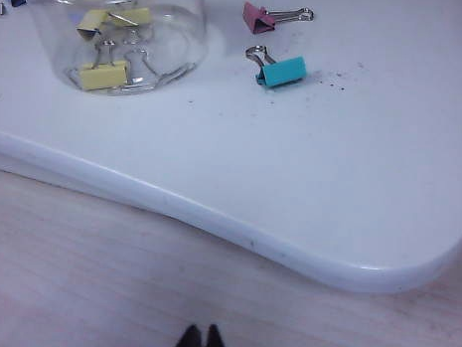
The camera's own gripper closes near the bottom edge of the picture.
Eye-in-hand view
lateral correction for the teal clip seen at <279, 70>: 23 mm to the right
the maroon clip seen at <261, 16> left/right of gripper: right
